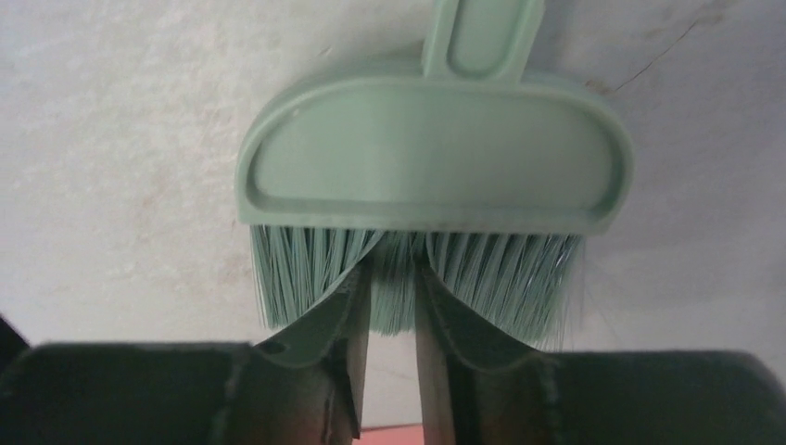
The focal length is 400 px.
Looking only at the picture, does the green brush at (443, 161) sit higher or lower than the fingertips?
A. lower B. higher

B

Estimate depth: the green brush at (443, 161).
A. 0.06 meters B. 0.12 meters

B

